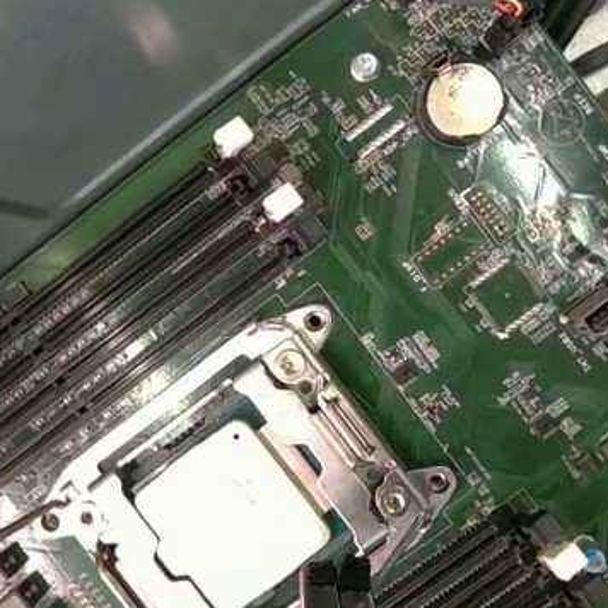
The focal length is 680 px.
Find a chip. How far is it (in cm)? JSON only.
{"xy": [234, 520], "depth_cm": 17.9}
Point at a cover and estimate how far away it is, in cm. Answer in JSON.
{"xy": [342, 438], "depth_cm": 18.0}
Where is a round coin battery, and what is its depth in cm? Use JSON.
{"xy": [461, 99], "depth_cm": 17.6}
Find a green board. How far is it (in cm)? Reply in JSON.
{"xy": [543, 398], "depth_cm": 18.3}
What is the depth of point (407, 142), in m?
0.182
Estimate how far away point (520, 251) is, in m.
0.182
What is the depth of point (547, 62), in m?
0.180
